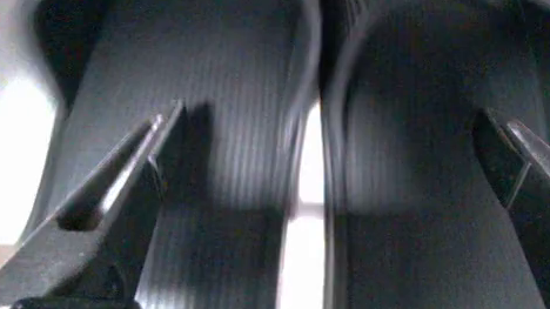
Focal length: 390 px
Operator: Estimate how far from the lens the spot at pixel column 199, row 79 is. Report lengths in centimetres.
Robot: Somewhere near 14 centimetres.
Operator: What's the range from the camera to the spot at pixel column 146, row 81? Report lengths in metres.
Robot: Roughly 0.14 metres.
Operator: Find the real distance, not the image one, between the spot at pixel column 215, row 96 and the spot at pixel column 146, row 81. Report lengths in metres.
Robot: About 0.03 metres, straight-line.
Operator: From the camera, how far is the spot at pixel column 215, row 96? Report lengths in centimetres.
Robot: 14 centimetres, roughly.
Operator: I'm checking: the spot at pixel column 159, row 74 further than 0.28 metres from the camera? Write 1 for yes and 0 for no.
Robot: 0
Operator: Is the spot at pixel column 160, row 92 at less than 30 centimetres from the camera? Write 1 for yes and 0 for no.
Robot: 1
